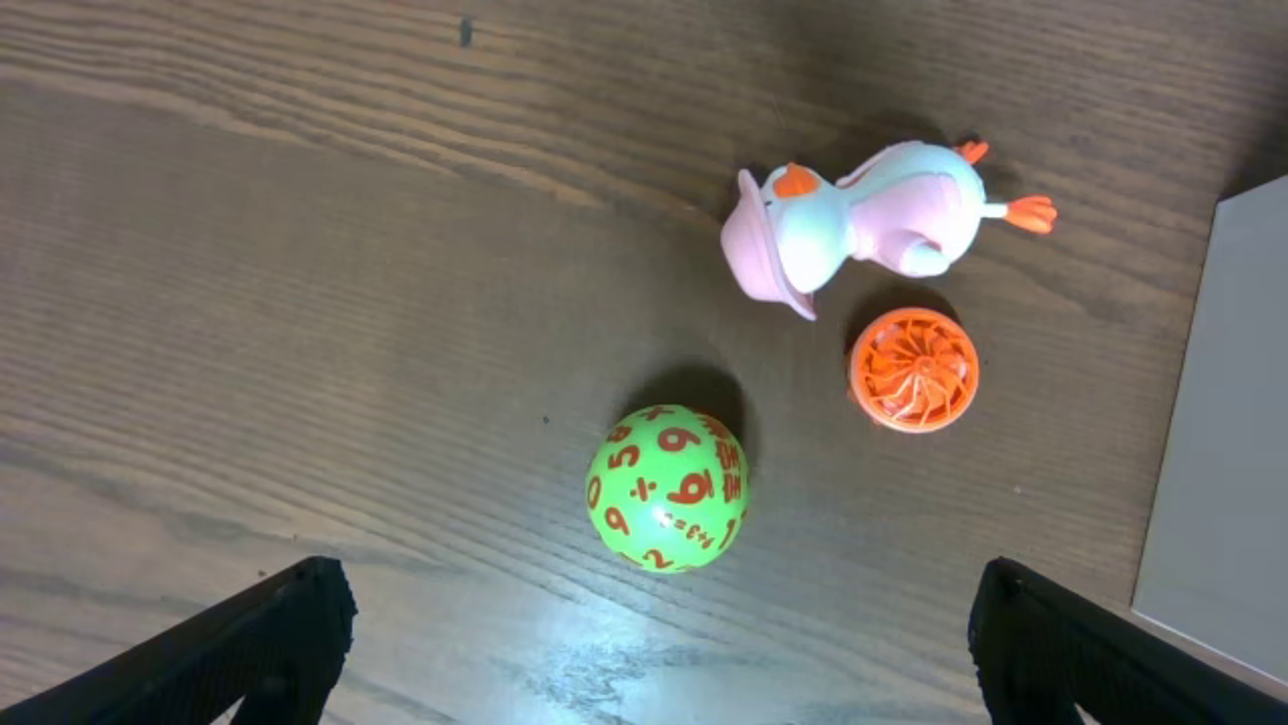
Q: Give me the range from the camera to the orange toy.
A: 10.6 inches
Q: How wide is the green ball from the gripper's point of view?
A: 2.4 inches
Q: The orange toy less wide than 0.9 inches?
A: no
